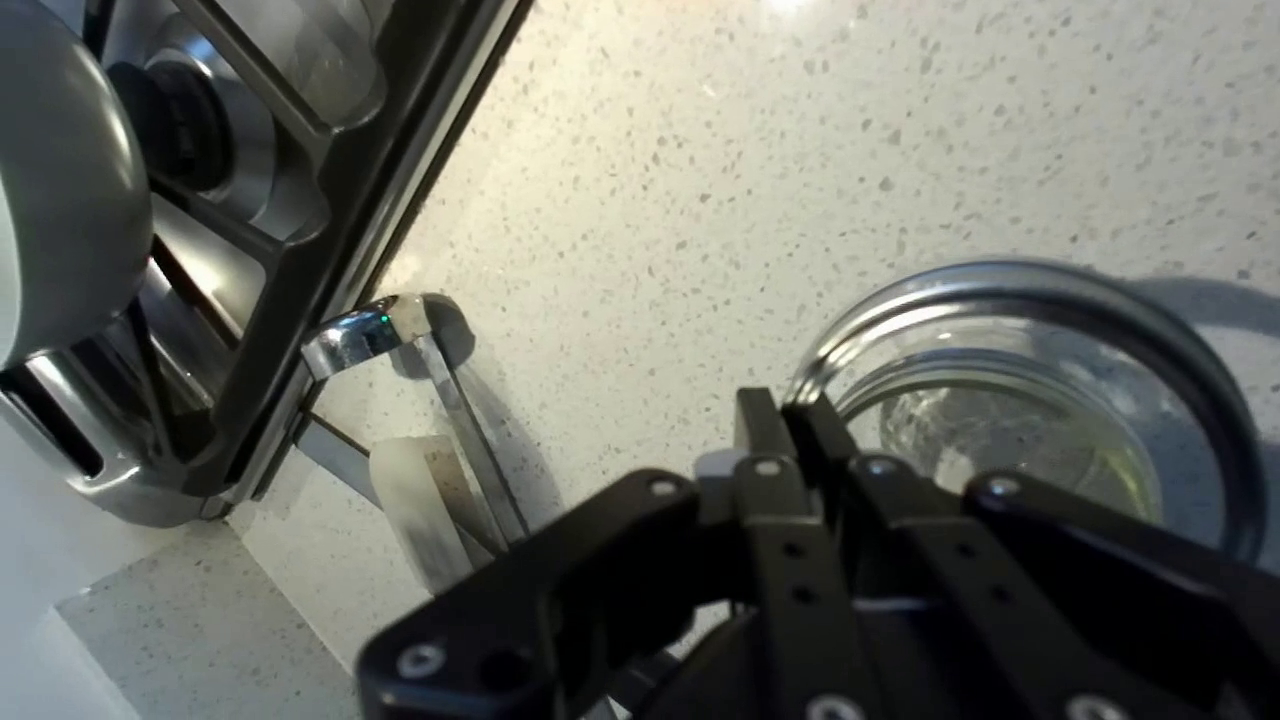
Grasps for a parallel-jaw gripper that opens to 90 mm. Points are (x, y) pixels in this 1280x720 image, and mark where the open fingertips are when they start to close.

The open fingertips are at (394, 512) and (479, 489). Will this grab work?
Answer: Yes

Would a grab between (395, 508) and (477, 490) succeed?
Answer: Yes

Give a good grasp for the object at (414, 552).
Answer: [[394, 419], [474, 571]]

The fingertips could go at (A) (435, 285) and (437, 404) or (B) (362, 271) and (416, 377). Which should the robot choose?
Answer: B

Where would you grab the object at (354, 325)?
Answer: [[363, 282], [407, 371]]

